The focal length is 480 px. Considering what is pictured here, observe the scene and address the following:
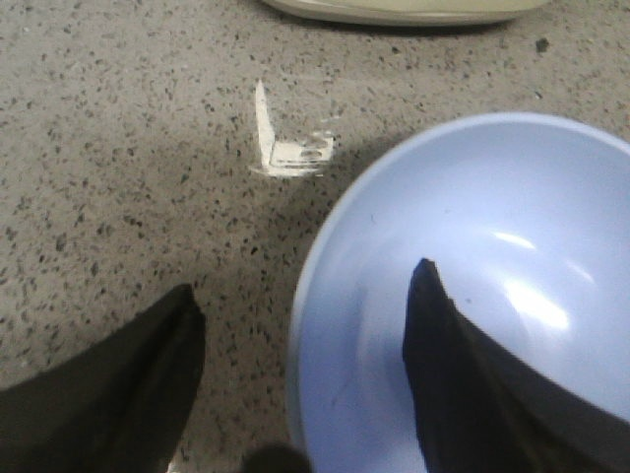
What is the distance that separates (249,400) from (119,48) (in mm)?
132

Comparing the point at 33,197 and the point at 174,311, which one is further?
the point at 33,197

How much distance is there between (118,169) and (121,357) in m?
0.103

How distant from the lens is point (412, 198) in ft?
0.475

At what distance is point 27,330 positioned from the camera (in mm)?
152

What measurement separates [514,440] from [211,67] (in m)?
0.158

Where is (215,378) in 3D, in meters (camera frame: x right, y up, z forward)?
(-0.032, -0.052, 0.158)

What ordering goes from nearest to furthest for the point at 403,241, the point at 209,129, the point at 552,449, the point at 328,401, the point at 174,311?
1. the point at 552,449
2. the point at 174,311
3. the point at 328,401
4. the point at 403,241
5. the point at 209,129

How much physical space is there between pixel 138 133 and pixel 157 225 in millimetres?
34

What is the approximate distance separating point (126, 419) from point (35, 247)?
104 mm

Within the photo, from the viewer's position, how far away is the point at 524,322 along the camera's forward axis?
6.69 inches

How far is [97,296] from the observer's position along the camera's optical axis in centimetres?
15.8

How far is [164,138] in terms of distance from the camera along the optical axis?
0.173 m

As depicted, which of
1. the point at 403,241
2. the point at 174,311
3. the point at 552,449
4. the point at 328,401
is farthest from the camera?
the point at 403,241

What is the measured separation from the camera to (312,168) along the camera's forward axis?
0.589 feet

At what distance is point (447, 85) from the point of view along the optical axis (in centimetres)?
19.7

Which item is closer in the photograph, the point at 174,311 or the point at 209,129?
the point at 174,311

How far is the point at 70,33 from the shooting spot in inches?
6.94

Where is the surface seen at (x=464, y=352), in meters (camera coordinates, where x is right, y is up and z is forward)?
(0.027, -0.024, 0.088)

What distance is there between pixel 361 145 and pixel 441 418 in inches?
4.45

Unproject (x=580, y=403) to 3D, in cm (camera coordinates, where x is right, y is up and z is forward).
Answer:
(3.9, -2.7, 7.2)

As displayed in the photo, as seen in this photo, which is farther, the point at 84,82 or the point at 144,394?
the point at 84,82

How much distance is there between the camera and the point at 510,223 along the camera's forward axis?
162 millimetres
